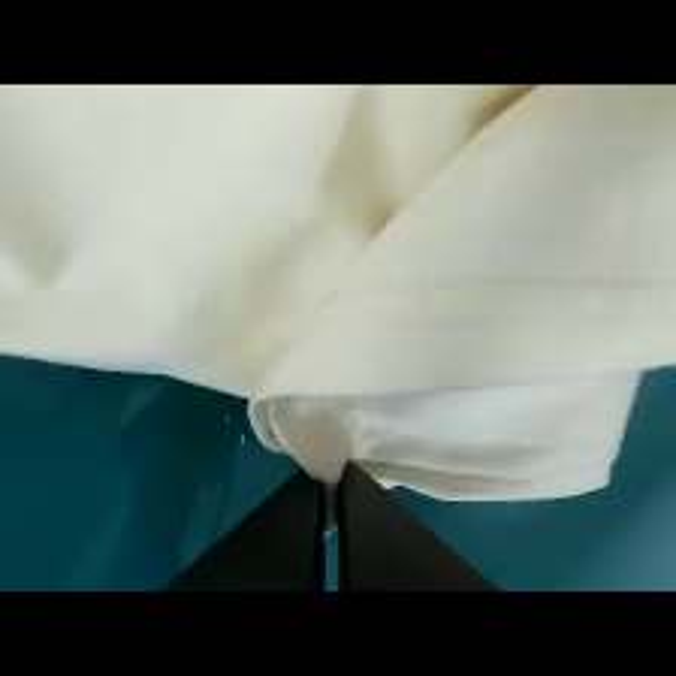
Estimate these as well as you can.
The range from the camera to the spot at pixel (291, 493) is 14 cm.
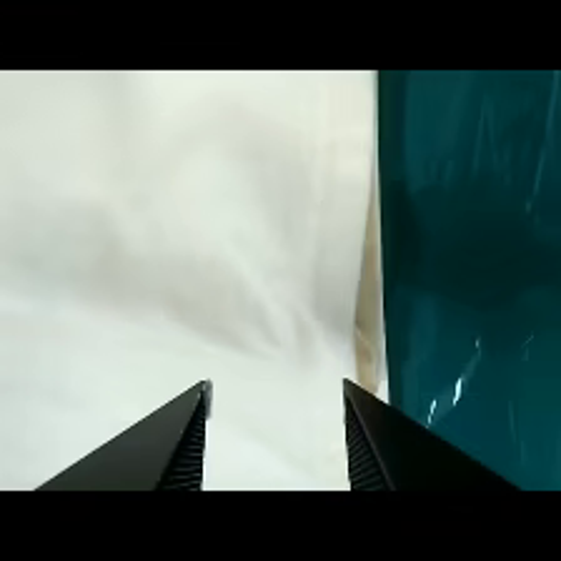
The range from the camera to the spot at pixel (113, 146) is 21 cm.
